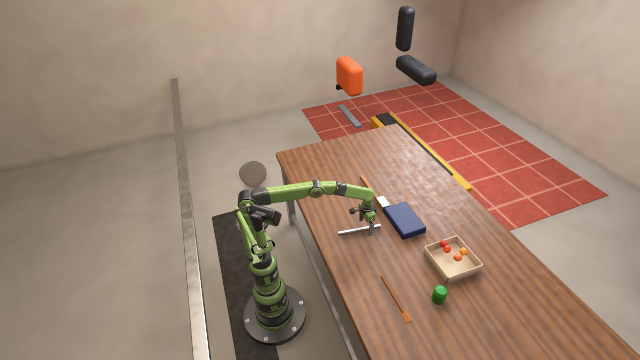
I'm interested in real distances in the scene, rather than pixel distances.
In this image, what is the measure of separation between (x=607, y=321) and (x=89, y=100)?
15.793 feet

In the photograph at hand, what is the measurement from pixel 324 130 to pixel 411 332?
2.877 meters

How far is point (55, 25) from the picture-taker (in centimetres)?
313.9

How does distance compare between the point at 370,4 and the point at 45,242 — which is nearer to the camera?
the point at 45,242

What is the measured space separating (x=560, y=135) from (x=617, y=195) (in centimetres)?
86.7

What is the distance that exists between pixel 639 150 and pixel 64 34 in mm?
5278

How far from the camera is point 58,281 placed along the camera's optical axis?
2.615 metres

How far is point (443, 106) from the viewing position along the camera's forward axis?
14.287ft

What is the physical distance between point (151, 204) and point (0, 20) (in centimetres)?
202.1

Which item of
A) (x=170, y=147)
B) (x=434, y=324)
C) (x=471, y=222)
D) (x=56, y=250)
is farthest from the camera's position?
(x=170, y=147)

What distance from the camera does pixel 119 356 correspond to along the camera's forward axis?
2171mm

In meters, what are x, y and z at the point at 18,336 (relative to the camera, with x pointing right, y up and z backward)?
(-2.011, -1.044, -2.299)

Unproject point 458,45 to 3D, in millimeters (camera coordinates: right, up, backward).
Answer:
(1911, 1856, -4754)

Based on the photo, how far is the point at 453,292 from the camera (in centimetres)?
160.1

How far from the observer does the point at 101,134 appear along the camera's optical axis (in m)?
3.867

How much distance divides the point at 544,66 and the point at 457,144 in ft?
3.953

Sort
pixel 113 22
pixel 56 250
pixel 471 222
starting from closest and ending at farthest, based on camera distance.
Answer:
pixel 471 222
pixel 56 250
pixel 113 22

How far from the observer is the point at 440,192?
211.3 cm

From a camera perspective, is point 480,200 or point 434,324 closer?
point 434,324

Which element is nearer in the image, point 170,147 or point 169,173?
point 169,173

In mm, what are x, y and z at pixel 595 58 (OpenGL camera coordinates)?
(2517, 1110, -3148)

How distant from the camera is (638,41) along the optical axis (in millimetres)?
2809

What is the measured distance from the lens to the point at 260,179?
11.136ft
